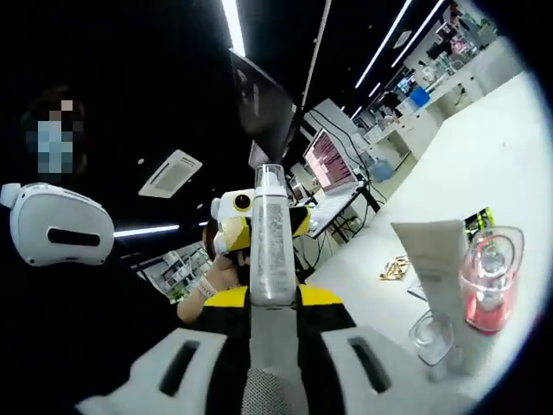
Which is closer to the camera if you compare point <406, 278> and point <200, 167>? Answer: point <406, 278>
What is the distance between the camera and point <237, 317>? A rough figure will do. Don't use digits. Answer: seven centimetres
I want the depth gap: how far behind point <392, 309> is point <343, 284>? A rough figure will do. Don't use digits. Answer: eighteen centimetres
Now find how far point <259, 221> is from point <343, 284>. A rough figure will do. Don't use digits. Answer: thirty-seven centimetres
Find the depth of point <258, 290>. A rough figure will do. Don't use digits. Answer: ten centimetres
